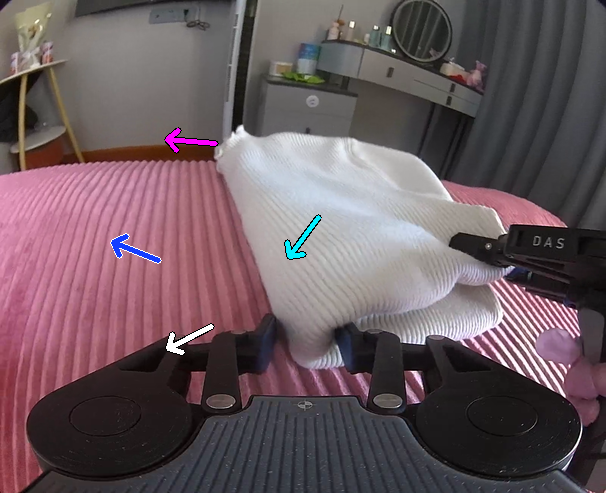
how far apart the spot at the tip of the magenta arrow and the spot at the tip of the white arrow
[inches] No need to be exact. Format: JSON {"estimate_in": 66}
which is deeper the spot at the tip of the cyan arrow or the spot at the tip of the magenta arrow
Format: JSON {"estimate": "spot at the tip of the magenta arrow"}
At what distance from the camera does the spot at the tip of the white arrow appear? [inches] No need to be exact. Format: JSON {"estimate_in": 3}
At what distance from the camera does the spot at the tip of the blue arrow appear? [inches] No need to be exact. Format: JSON {"estimate_in": 8}
